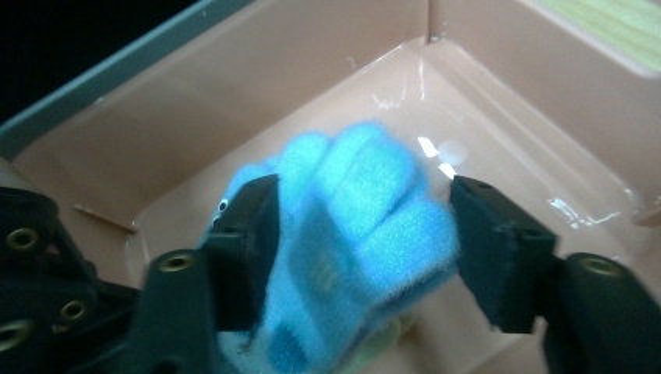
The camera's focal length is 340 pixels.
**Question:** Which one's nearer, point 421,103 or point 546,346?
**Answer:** point 546,346

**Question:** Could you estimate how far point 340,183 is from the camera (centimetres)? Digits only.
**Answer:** 11.6

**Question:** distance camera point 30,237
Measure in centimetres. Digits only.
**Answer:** 6.7

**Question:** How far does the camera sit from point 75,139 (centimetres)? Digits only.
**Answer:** 16.7

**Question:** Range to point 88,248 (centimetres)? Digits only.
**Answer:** 18.3

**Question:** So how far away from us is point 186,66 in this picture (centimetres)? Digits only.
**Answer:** 16.8

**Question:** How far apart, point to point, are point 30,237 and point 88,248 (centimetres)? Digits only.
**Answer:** 13.8

